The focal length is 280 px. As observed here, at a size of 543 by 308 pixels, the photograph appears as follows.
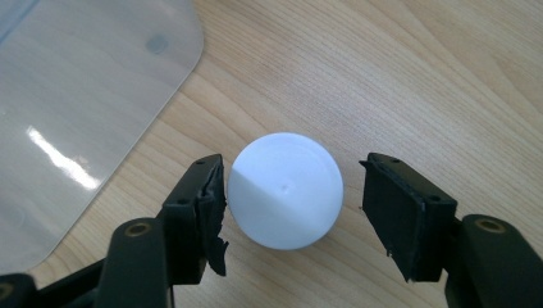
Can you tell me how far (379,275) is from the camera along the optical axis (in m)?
0.141

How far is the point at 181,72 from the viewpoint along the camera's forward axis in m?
0.159

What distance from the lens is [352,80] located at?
0.157m

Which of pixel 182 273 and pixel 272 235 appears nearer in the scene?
pixel 182 273

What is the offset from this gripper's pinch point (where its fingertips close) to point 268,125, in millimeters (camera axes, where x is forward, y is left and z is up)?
(41, 10, 22)

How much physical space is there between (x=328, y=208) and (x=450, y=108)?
0.110 metres

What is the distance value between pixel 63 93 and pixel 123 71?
0.036 meters

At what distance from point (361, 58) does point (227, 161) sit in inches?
3.78

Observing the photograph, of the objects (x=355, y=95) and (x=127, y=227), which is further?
(x=355, y=95)

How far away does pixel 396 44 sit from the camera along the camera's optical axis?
0.526 feet

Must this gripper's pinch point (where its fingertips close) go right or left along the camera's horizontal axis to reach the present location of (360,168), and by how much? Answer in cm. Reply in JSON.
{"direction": "right", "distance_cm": 3.9}

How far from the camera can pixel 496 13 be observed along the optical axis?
0.163 m

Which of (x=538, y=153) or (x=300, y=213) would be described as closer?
(x=300, y=213)

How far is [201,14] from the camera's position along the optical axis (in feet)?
0.541

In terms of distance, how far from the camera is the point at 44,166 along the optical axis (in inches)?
5.92

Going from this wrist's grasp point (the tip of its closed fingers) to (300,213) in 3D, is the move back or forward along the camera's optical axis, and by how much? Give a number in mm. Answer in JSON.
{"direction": "back", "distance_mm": 19}

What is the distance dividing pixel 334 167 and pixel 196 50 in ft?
0.367

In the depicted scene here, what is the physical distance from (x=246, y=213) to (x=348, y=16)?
0.134 meters

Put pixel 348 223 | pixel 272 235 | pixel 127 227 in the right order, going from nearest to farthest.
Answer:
1. pixel 127 227
2. pixel 272 235
3. pixel 348 223

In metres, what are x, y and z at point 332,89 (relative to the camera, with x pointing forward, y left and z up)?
(0.157, -0.034, 0.036)

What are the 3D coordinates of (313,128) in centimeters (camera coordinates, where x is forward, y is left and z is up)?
(15.3, -2.3, 1.4)

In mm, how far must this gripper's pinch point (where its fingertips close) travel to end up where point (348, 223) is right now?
55

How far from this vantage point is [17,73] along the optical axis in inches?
6.24

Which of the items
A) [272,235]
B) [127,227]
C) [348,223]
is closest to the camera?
[127,227]

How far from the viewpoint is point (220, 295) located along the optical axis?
0.459 feet

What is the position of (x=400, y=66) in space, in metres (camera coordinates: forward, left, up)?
(0.158, -0.074, 0.050)

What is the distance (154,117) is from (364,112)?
4.59 inches
